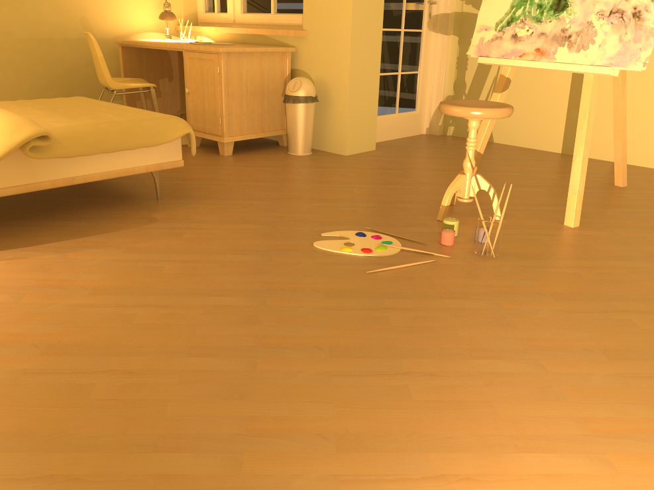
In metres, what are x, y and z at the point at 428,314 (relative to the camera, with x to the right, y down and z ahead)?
(0.33, 0.23, 1.92)

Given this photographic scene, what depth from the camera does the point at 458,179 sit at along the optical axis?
2.85 metres

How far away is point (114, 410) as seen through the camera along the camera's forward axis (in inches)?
54.9

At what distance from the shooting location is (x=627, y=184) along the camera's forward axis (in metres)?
3.69

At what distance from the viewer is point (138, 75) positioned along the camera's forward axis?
16.0 feet

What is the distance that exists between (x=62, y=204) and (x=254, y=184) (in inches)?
40.3

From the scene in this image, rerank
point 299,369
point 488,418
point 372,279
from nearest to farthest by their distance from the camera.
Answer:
1. point 488,418
2. point 299,369
3. point 372,279

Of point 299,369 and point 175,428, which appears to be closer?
point 175,428

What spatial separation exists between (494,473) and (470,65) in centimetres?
427

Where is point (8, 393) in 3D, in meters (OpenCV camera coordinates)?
(-0.78, 0.37, 1.45)

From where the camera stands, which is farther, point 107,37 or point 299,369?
point 107,37

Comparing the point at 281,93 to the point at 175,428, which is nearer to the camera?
the point at 175,428

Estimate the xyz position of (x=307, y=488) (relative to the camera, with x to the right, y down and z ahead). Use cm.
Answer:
(-4, 49, 118)

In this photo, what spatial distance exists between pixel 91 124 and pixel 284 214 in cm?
97

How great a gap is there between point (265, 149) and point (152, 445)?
3298mm

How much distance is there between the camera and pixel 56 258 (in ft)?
7.44

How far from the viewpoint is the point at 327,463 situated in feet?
4.09

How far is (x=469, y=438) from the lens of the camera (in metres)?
1.34

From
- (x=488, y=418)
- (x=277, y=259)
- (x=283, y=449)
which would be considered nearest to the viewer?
(x=283, y=449)

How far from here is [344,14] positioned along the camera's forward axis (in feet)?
13.0

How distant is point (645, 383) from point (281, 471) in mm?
1019

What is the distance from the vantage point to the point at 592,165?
4175 mm

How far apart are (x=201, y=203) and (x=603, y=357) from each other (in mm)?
2030
